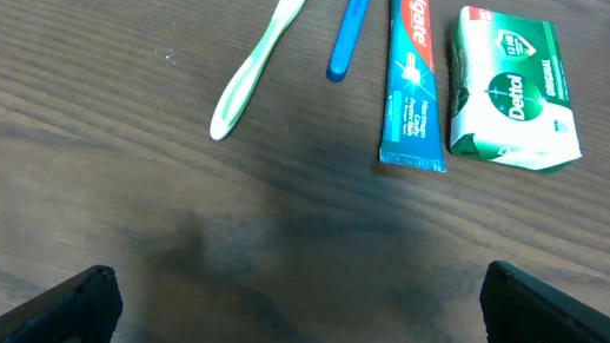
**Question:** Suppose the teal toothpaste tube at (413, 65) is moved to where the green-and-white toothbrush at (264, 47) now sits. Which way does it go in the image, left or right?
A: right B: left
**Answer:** B: left

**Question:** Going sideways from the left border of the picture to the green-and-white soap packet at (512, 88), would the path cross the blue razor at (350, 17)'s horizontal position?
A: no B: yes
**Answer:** B: yes

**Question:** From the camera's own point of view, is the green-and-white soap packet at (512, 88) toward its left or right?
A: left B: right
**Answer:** B: right

